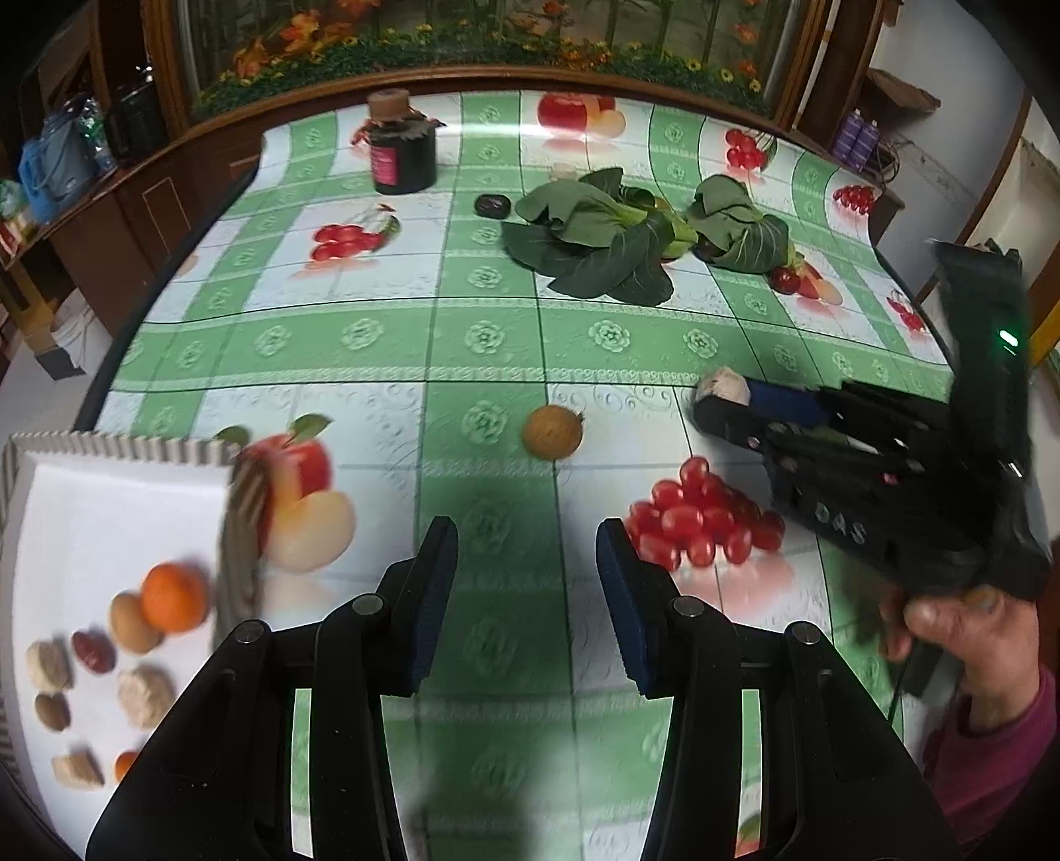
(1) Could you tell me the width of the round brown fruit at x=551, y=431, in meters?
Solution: Close to 0.025m.
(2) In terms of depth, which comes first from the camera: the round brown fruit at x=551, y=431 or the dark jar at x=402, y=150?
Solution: The round brown fruit is closer to the camera.
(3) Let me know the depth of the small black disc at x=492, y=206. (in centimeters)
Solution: Close to 26.4cm.
